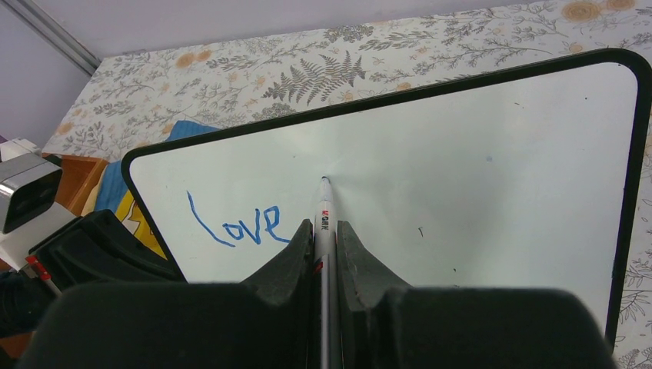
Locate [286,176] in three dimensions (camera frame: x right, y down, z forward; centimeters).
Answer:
(-2.6, -0.7, 20.2)

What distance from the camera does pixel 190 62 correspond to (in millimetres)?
598

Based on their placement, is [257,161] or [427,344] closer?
[427,344]

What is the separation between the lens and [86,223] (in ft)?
0.837

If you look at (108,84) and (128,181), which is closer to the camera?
(128,181)

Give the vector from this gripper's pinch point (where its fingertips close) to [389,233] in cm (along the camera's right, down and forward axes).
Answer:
(3.8, 0.9, 5.6)

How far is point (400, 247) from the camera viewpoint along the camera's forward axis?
0.686ft

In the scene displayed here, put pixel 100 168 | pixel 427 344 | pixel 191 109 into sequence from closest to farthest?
1. pixel 427 344
2. pixel 100 168
3. pixel 191 109

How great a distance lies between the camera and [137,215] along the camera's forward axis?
0.434 m

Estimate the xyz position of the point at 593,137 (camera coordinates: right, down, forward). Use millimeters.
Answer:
(128, -25, 159)

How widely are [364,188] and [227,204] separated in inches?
3.64

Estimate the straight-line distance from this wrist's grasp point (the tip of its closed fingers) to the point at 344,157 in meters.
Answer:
0.055

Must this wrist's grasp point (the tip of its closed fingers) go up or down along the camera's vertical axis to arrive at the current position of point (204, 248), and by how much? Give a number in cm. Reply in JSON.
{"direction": "down", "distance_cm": 2.6}

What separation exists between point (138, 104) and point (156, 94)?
3.7 cm

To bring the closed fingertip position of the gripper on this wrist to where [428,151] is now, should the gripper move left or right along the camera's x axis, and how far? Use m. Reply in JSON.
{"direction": "right", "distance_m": 0.054}

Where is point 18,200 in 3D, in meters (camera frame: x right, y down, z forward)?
(-0.202, 0.008, 0.214)

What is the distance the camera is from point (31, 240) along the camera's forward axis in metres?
0.233

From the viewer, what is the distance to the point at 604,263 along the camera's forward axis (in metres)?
0.187

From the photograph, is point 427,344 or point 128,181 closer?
point 427,344

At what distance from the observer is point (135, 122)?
0.559 metres

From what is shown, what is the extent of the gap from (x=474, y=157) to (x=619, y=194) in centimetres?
7.5

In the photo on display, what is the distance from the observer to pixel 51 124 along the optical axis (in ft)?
2.136

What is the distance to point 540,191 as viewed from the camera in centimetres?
17.6

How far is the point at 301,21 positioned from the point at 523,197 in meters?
0.482

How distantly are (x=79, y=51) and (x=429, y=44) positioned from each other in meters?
0.704

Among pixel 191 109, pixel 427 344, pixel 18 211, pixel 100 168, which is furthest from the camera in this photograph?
pixel 191 109

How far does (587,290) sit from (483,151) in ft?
0.369
